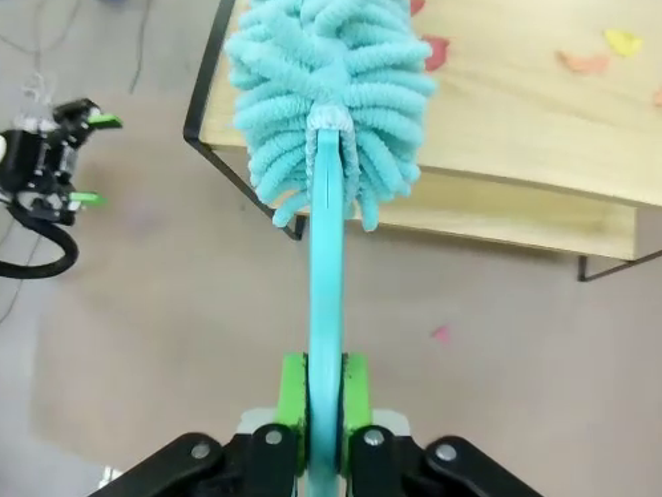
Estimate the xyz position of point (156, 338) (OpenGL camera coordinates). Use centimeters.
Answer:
(-26.0, -13.6, -68.6)

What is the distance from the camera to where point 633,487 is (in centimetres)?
49.5

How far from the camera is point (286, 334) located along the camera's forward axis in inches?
25.21

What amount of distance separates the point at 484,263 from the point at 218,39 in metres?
0.419

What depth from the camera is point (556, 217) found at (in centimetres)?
42.7

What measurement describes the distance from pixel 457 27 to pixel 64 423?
2.680ft

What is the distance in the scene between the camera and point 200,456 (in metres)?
0.094

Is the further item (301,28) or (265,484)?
(301,28)

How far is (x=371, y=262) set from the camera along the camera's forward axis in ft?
2.060

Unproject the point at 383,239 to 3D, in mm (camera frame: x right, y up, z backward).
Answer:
(69, 11, -629)

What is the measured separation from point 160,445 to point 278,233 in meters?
0.370

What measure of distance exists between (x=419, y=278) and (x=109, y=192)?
0.516 metres

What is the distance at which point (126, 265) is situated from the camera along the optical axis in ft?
2.353

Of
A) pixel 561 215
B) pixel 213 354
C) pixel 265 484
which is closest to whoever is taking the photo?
pixel 265 484

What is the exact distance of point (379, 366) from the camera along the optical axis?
60.5cm

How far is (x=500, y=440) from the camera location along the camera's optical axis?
553 mm

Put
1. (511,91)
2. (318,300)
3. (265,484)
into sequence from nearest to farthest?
(265,484), (318,300), (511,91)

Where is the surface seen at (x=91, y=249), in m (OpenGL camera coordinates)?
(-0.398, -0.002, -0.739)

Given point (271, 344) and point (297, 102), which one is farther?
point (271, 344)

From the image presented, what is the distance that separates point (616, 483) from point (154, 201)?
2.574 feet

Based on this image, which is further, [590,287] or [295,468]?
[590,287]

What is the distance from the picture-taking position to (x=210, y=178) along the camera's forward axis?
2.302ft

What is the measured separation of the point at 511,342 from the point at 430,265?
0.143 m
